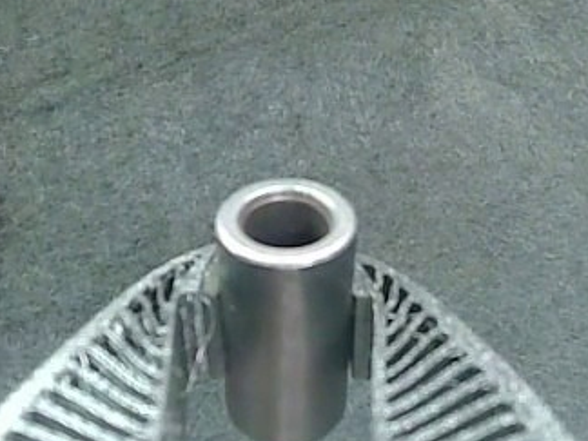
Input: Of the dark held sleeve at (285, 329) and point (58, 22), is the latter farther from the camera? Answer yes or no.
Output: yes
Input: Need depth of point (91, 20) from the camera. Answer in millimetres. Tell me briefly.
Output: Looks like 227mm.
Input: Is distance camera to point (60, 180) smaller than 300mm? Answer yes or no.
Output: yes
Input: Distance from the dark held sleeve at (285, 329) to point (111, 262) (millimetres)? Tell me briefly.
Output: That's roughly 96mm.
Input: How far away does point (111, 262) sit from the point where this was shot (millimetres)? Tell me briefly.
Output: Roughly 200mm.
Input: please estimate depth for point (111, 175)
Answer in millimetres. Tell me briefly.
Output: I'd estimate 209mm.
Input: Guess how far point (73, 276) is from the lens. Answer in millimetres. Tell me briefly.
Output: Roughly 201mm.
